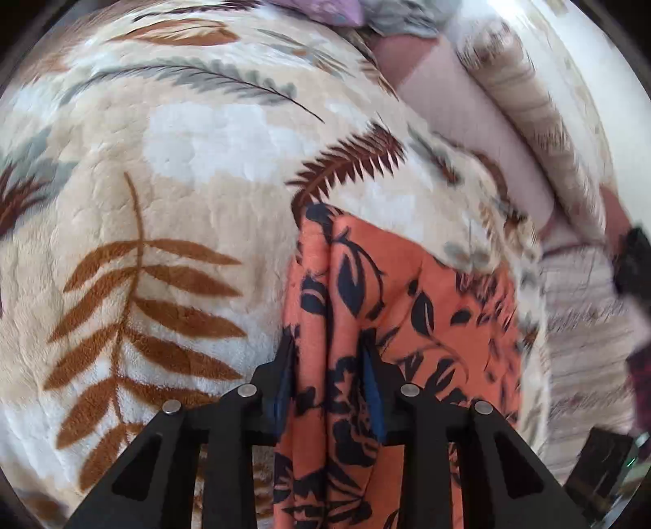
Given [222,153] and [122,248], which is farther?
[222,153]

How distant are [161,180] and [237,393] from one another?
4.56 inches

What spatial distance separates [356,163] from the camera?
0.216 m

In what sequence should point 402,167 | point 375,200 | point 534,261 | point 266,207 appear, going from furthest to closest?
1. point 534,261
2. point 402,167
3. point 375,200
4. point 266,207

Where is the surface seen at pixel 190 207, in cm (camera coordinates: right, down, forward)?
(-7.2, -3.8, 11.6)

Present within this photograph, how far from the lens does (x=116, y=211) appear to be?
0.290ft

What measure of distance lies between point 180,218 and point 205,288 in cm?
4.0

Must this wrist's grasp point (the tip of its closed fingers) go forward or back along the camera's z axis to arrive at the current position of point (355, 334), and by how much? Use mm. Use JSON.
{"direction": "back", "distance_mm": 29}

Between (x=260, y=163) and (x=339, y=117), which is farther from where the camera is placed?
(x=339, y=117)

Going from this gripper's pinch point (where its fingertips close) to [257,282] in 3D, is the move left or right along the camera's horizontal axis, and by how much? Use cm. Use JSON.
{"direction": "left", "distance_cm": 3.5}

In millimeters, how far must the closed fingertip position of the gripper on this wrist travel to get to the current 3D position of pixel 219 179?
113

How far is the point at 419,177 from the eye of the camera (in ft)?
0.951

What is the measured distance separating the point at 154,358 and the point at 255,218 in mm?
94

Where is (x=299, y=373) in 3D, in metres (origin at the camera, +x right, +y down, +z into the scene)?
(-0.010, 0.038, 0.095)

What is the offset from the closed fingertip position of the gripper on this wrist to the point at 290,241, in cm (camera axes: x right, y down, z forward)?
(-2.1, -5.8, 2.1)

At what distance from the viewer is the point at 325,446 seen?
0.277ft

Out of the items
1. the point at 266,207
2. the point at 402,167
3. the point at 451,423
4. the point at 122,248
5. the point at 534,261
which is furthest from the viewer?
the point at 534,261

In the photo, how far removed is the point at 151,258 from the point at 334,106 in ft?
0.801

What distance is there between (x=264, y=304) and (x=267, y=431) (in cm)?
7.4

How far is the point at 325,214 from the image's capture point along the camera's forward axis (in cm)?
12.4

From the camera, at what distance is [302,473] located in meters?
0.078

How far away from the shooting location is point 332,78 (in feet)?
0.845

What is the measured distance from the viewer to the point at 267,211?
14.7cm

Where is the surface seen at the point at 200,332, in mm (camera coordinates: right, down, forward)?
(-57, 25, 103)

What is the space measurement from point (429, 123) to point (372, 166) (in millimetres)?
339

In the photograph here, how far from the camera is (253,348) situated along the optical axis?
116mm

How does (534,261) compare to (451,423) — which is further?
(534,261)
